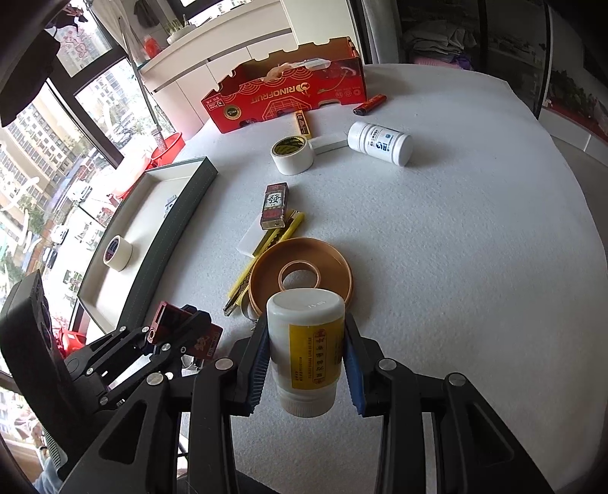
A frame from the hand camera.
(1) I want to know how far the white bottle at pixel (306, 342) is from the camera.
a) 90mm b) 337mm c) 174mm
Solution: a
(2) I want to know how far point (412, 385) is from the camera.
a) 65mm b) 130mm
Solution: a
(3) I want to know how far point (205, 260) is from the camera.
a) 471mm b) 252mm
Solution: b
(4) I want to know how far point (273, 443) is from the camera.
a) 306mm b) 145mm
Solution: b
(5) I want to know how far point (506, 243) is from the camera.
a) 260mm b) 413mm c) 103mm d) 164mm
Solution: d
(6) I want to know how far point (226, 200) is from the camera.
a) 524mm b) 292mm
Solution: b
